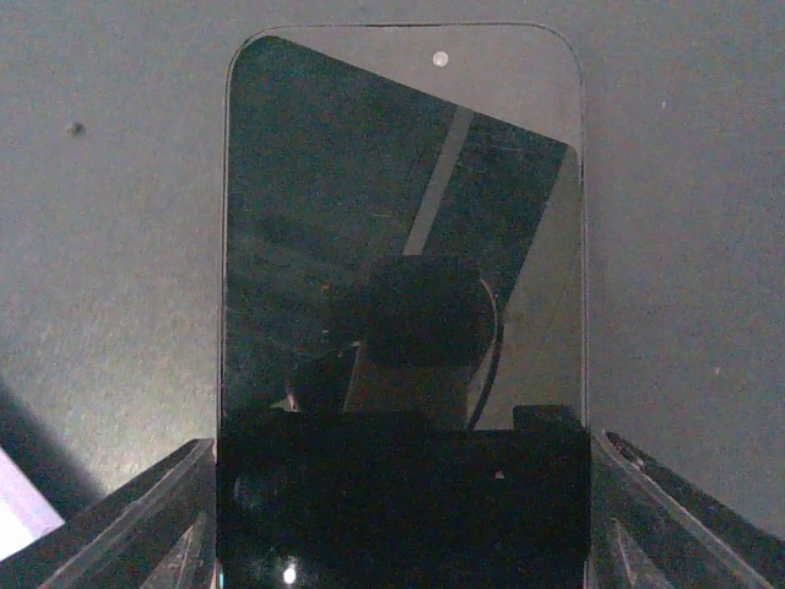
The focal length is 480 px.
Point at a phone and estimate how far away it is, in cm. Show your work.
Pixel: (405, 160)
Edge pixels: (398, 26), (402, 412)
Span in the image = sqrt((402 - 398)^2 + (412 - 26)^2) = 386 px
Actual span: about 8.0 cm
Depth = focal length * actual span / span in the image = 480 * 8.0 / 386 = 9.9 cm
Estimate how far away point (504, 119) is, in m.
0.097
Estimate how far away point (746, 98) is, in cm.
9.9
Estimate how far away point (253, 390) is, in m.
0.098
